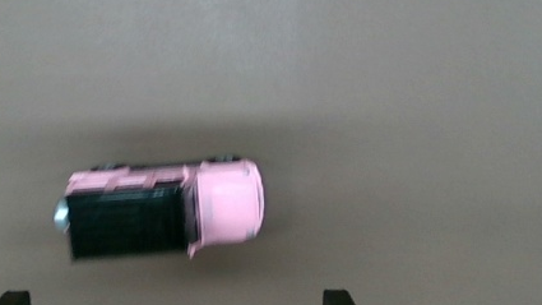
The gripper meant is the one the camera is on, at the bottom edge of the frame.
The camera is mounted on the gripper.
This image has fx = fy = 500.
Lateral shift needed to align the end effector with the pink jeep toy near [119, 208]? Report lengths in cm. left 4.3cm
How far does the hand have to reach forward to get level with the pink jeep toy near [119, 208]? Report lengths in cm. 12.9cm
